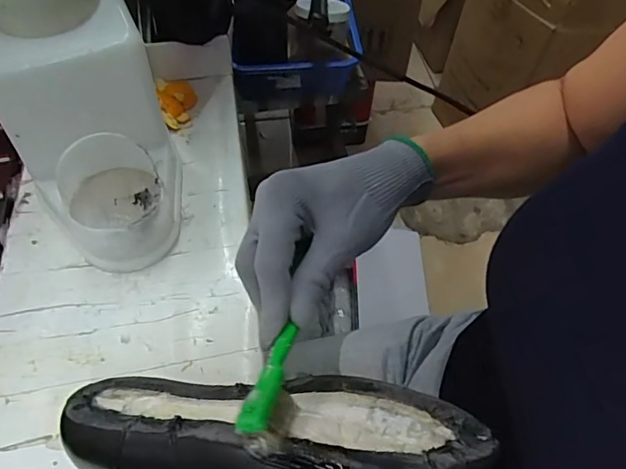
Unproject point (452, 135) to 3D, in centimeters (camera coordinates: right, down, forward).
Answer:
(9.4, -6.7, 35.3)

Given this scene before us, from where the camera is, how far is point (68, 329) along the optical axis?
1.403ft

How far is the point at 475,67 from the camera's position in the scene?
1.454m

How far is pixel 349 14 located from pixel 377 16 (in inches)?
13.22

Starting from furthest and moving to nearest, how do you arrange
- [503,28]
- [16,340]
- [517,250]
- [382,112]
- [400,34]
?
[382,112]
[503,28]
[400,34]
[16,340]
[517,250]

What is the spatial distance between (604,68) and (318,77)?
1.932 ft

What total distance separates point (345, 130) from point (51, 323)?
1.277m

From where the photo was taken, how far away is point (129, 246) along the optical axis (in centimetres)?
44.2

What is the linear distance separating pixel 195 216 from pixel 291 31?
47.2 cm

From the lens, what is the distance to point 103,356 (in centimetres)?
41.6

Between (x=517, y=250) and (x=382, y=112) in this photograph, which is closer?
(x=517, y=250)

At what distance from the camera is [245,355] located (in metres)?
0.423

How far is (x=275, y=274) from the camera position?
278 mm

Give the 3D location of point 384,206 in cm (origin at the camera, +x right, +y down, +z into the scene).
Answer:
(4.1, -1.6, 29.6)

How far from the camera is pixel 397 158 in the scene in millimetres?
316

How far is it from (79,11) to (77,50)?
0.160 ft

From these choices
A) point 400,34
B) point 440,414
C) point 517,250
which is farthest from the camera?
point 400,34

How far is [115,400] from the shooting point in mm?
294

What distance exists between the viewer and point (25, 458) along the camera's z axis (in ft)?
1.201

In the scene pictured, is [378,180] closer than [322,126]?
Yes

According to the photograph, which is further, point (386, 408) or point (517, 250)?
point (517, 250)

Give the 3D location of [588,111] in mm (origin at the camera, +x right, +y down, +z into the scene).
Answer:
(194, -86, 370)

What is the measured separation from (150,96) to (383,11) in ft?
2.774
